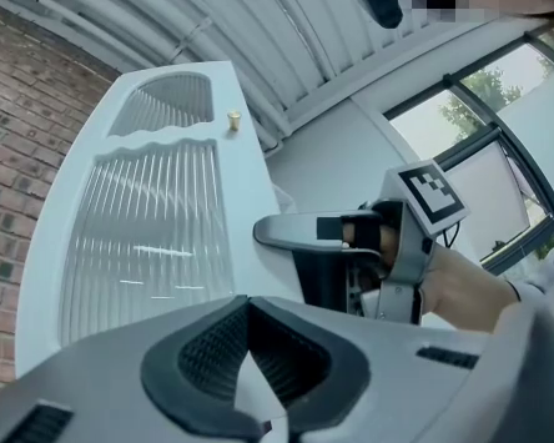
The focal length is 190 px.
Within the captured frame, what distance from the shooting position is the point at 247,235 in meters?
0.167

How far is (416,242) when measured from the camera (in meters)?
0.120

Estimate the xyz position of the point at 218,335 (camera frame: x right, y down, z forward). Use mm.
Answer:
(-25, 52, 76)

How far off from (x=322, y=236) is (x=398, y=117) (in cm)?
214.6

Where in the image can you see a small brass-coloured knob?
[233, 119]

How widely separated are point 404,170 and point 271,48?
1616mm

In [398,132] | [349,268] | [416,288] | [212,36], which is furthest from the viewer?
[398,132]

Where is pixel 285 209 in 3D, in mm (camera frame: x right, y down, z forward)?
(49, -74, 1117)

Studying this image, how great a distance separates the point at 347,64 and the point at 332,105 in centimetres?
43.0

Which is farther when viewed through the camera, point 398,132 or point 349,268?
point 398,132

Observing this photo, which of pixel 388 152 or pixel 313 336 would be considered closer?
pixel 313 336

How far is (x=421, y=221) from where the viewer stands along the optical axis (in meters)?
0.121

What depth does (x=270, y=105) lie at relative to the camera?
1.164 meters

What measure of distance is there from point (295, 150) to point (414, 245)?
5.582 feet

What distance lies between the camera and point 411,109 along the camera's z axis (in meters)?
1.541

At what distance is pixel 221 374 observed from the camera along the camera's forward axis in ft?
0.258

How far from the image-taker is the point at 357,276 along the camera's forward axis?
17.9 cm

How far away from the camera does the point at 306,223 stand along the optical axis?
14.8 cm
